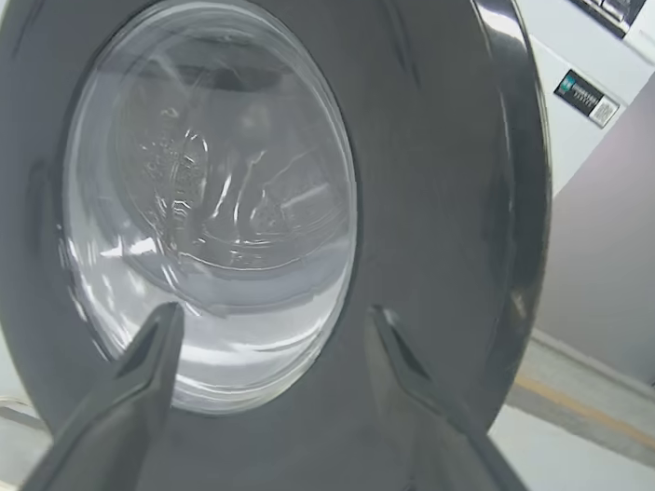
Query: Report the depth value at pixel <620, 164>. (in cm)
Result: 147
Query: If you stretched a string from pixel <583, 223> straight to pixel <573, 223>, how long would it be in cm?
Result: 3
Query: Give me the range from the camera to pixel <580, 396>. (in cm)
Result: 149
